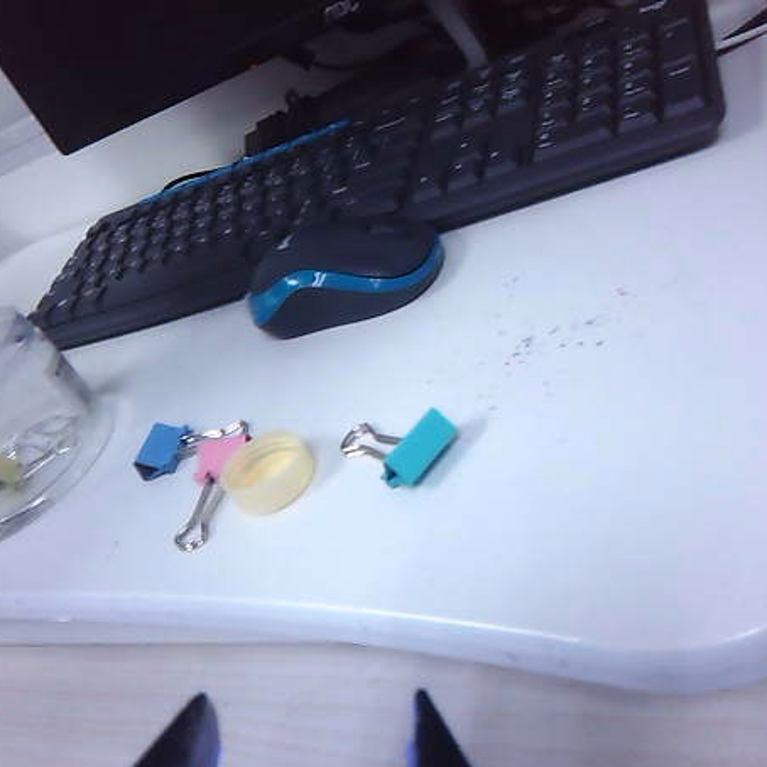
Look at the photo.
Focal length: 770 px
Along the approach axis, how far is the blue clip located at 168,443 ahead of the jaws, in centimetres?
About 21.0 centimetres.

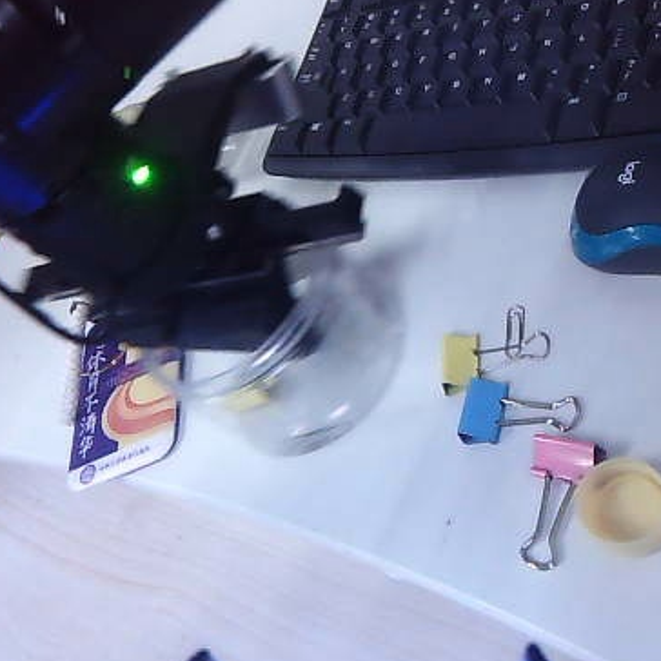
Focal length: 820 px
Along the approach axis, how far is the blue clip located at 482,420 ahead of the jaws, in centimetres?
About 20.4 centimetres.

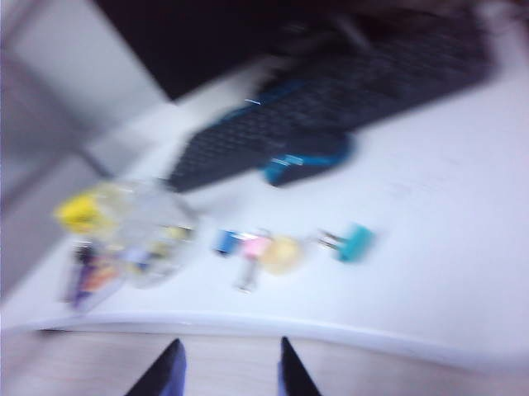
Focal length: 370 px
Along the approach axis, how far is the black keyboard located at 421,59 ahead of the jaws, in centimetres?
About 32.4 centimetres.

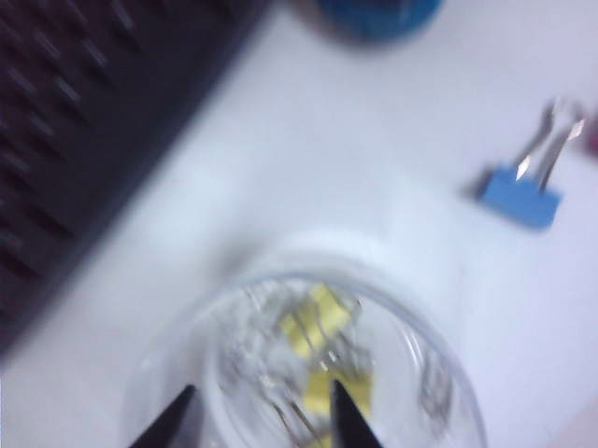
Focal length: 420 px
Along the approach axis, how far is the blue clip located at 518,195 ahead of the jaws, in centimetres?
About 7.8 centimetres.

